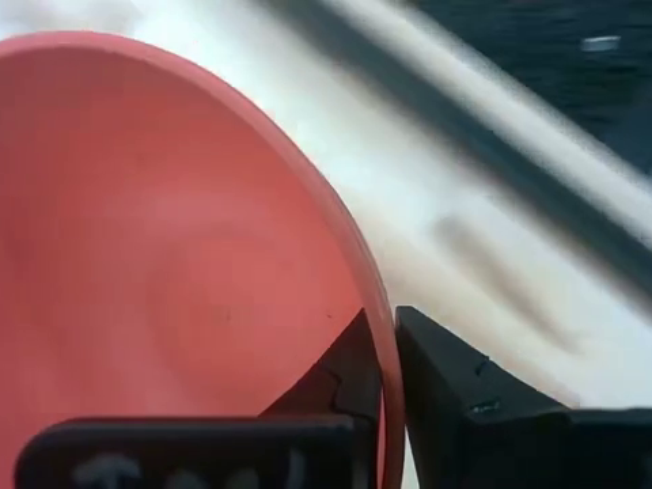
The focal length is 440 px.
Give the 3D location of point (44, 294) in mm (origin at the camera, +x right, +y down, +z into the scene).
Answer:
(-89, 16, 142)

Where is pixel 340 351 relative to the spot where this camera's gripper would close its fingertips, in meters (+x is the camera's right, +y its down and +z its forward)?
(-0.012, 0.000, -0.029)

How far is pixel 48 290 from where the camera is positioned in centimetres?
14.1

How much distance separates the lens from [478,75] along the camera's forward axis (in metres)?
0.245

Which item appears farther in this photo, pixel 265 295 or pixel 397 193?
pixel 397 193

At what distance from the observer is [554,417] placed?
0.038m

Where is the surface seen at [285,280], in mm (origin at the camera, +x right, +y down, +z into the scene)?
(-11, 10, 126)

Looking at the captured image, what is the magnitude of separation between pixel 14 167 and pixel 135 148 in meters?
0.036

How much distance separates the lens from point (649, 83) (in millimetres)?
469

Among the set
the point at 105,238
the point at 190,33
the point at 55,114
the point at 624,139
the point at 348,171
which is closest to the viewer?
the point at 55,114

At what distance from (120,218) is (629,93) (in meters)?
0.549

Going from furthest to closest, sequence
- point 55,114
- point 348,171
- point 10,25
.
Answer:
point 10,25 > point 348,171 > point 55,114

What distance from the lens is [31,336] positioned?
0.469 ft

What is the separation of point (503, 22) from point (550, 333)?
42.1cm

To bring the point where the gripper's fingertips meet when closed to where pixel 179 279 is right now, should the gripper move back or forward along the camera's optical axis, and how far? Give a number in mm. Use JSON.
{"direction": "forward", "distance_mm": 28}

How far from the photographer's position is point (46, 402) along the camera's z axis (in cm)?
14.2

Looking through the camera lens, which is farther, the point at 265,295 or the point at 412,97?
the point at 412,97

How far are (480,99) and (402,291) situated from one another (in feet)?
0.377

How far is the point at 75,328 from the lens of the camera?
14.4 centimetres

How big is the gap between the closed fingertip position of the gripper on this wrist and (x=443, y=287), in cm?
15.3

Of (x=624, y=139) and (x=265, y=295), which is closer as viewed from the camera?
(x=265, y=295)

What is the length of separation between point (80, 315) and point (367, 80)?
0.202m

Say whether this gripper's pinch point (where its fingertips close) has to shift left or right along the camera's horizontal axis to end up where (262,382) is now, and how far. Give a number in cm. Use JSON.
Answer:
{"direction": "left", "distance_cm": 3.4}

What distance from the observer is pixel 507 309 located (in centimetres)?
24.2

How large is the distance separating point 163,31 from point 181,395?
0.852 feet

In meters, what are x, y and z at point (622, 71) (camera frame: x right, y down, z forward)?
(0.332, -0.194, 0.476)

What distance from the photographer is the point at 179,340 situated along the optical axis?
141 millimetres
